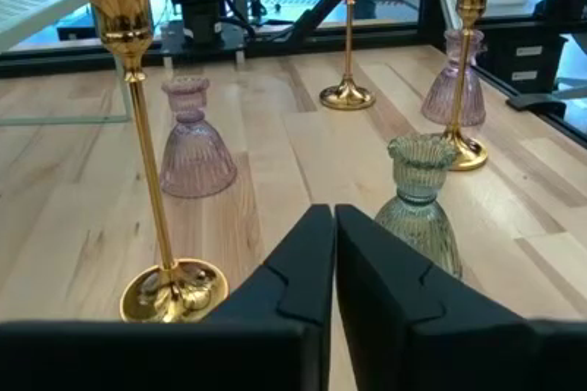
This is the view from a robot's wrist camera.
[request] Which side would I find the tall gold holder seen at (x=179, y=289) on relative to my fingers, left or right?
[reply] Left
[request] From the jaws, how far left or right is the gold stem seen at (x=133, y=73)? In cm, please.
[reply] 8.8 cm to the left
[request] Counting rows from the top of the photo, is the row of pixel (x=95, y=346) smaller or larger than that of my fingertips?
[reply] Larger
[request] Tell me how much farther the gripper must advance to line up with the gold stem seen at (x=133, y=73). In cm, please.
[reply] ~13.4 cm
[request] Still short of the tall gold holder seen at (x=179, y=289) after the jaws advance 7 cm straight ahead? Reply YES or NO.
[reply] YES
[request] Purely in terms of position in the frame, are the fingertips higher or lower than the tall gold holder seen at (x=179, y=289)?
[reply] Higher
